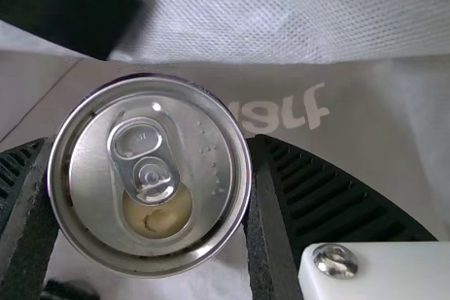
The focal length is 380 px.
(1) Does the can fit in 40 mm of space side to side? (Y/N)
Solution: N
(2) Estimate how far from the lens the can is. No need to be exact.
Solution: 98 mm
